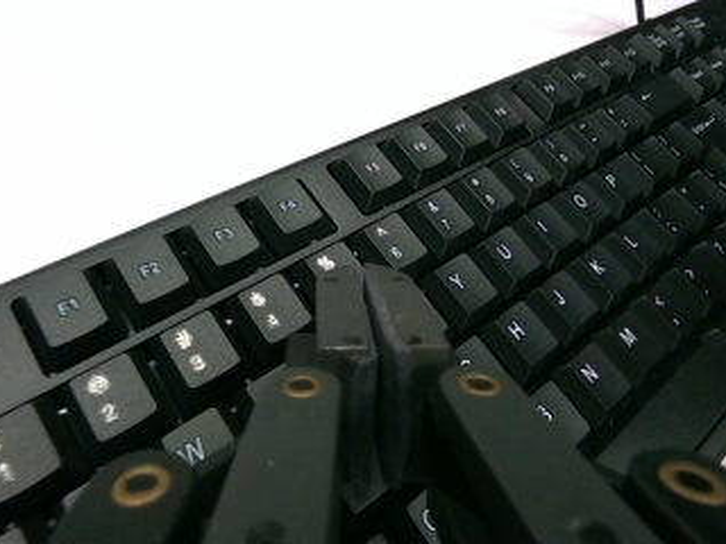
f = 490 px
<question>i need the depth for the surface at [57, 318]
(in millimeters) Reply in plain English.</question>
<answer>Measured from the camera, the surface at [57, 318] is 97 mm away.</answer>
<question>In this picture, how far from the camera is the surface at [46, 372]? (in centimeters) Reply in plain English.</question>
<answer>From the lens, the surface at [46, 372] is about 9.6 cm away.</answer>
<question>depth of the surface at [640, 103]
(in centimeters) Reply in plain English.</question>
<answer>Along the camera's viewing axis, the surface at [640, 103] is 19.6 cm out.</answer>
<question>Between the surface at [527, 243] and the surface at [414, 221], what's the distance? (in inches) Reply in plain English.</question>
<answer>The straight-line distance between the surface at [527, 243] and the surface at [414, 221] is 1.4 in.</answer>
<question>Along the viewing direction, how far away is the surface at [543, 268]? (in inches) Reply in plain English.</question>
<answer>From the lens, the surface at [543, 268] is about 5.7 in away.</answer>
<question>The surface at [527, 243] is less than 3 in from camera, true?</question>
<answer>no</answer>
